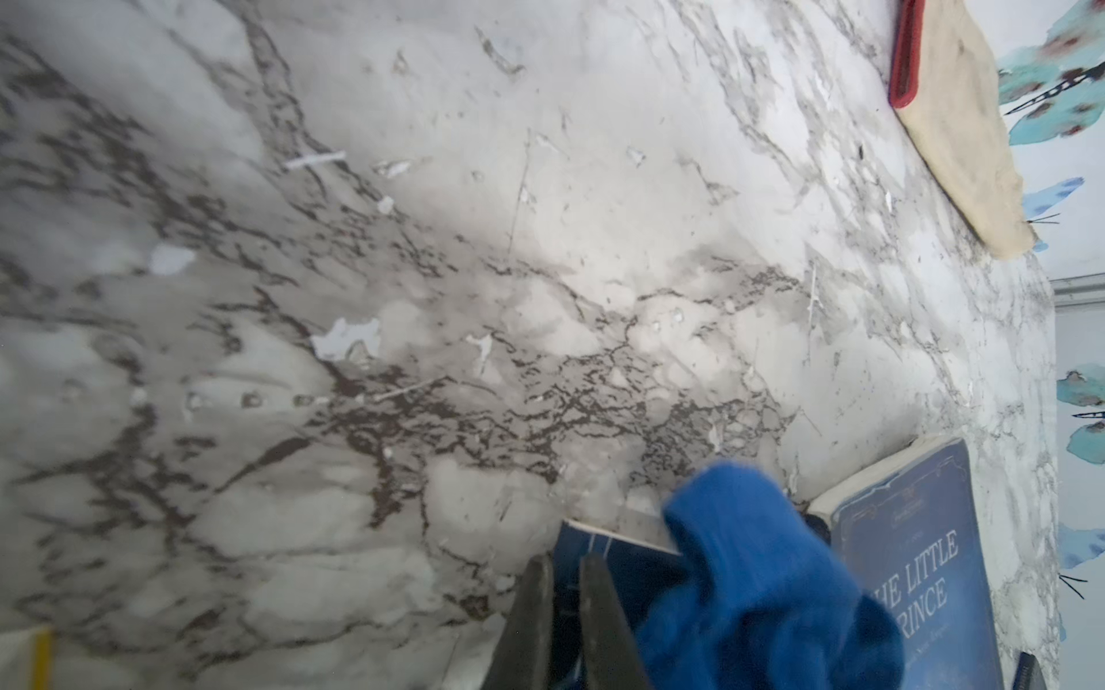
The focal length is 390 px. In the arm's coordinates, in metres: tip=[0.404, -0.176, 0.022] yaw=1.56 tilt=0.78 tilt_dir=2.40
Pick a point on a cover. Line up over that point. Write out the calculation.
Cover: pixel (621, 555)
Going straight down, the gripper lands at: (556, 570)
Offset right in the image ≈ 0.014 m
Offset up in the image ≈ 0.002 m
Image right, in the arm's axes = (cos(yaw), sin(yaw)) = (cos(1.56), sin(1.56)) = (0.011, 1.000)
Image up, in the arm's axes = (-sin(yaw), cos(yaw)) = (-1.000, 0.011)
Move = offset right * image right + offset up * image up = 0.014 * (0.011, 1.000) + 0.002 * (-1.000, 0.011) = (-0.002, 0.014) m
New position = tip + move = (0.404, -0.176) + (-0.002, 0.014) = (0.402, -0.162) m
Length of the move = sqrt((-0.002)^2 + 0.014^2) = 0.014 m
Already lined up (within 0.02 m)? 0.014 < 0.02, so yes
